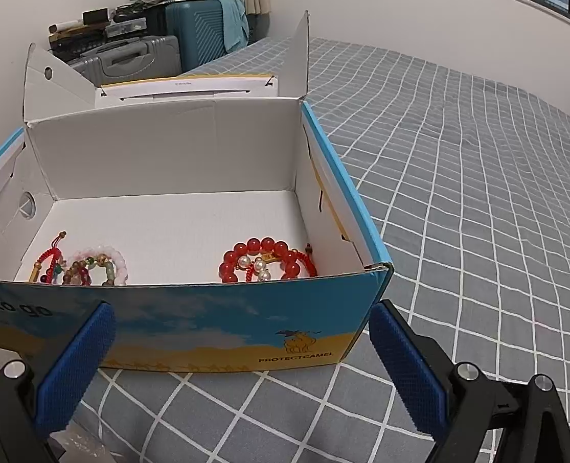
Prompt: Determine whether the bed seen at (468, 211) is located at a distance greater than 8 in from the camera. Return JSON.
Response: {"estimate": true}

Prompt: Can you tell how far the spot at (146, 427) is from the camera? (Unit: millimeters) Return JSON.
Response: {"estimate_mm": 183}

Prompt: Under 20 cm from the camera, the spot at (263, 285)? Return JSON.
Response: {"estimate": true}

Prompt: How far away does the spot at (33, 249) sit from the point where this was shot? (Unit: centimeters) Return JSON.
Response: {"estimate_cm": 28.1}

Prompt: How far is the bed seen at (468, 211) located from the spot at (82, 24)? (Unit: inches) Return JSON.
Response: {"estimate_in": 43.8}

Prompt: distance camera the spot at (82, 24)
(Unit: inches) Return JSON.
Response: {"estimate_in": 26.5}

